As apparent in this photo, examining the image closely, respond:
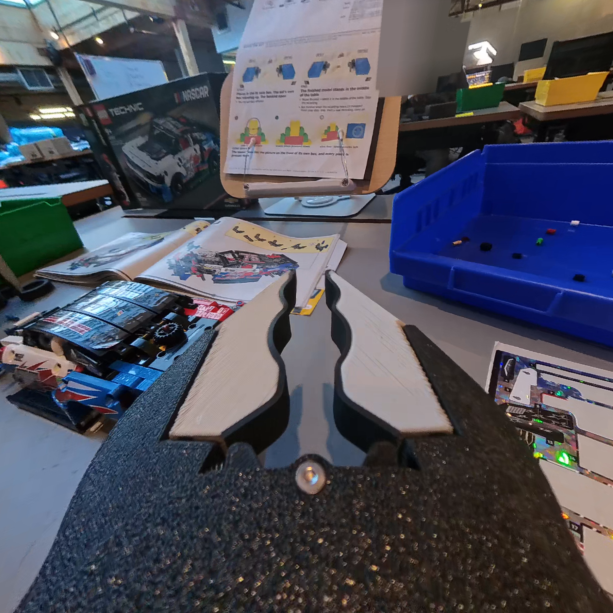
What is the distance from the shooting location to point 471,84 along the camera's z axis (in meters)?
3.121

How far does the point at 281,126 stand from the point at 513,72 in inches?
203.25

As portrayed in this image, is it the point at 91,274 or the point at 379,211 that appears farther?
the point at 379,211

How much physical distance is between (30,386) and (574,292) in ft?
1.433

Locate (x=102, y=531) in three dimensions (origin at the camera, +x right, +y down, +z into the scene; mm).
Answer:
(-35, 39, 49)

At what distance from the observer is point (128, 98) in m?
0.625

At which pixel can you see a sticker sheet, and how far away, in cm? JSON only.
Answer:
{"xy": [569, 417], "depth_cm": 16.9}

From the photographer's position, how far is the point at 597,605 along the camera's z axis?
0.040m

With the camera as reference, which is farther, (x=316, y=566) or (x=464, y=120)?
(x=464, y=120)

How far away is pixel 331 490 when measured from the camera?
2.00 inches

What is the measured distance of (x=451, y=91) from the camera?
4.927ft

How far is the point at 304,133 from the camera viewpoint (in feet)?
1.576

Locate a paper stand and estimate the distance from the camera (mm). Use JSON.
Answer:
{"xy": [304, 116], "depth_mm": 477}

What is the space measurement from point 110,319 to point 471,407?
245 mm

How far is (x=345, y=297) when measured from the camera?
11.2cm

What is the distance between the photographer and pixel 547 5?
4.165 m

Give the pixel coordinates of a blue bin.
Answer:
(446, 258)

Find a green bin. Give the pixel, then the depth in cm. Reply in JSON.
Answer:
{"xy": [29, 233], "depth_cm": 51.4}

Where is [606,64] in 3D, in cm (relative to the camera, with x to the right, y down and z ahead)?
(247.6, -199.3, 213.5)

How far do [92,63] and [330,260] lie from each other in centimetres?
348.7

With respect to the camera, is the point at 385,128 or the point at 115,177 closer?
the point at 385,128

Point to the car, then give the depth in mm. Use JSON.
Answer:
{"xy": [103, 346], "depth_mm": 198}
